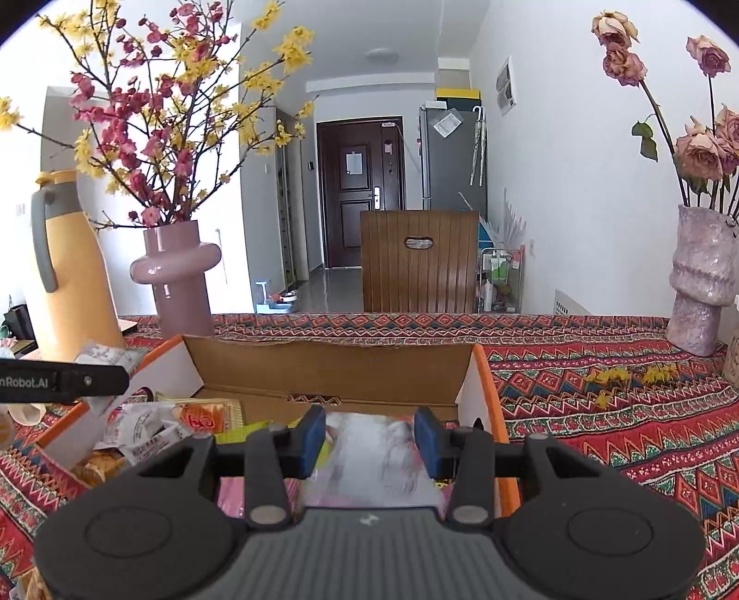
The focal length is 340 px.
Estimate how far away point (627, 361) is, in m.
0.39
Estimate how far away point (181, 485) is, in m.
0.06
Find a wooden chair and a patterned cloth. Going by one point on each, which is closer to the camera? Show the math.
Wooden chair: pixel (417, 263), depth ≈ 110.2 cm
Patterned cloth: pixel (624, 415), depth ≈ 28.0 cm
Depths: 28.0 < 110.2
Closer: patterned cloth
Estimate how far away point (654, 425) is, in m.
0.25
